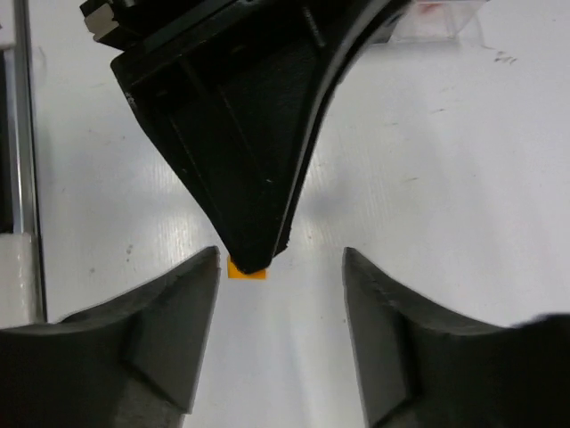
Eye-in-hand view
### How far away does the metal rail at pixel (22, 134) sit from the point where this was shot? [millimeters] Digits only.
361

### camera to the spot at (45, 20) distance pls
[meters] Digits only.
0.389

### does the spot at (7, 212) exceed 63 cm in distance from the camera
no

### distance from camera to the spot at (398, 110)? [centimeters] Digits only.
38.2

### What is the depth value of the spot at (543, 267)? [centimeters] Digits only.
35.6

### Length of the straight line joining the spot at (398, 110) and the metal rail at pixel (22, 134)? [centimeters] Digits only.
40.0

